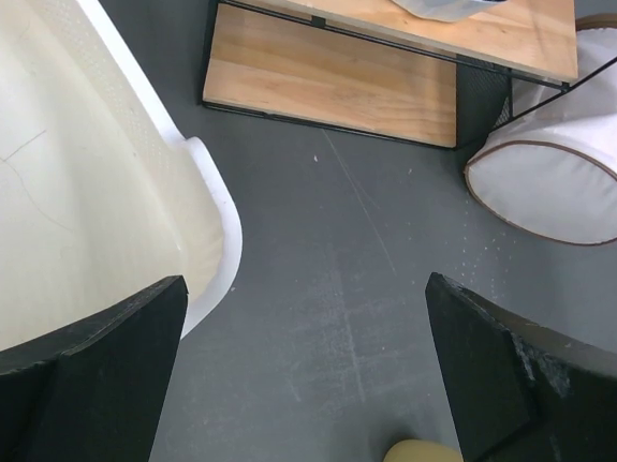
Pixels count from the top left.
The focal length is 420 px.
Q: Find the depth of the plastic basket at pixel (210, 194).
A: 8.3 inches
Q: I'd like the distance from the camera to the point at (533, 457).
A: 3.1 inches
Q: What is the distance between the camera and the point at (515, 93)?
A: 16.5 inches
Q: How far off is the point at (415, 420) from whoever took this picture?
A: 17.3 inches
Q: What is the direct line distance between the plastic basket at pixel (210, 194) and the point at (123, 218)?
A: 7.7 inches
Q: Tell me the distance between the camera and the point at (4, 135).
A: 13.8 inches
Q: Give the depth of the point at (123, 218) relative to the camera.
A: 14.6 inches
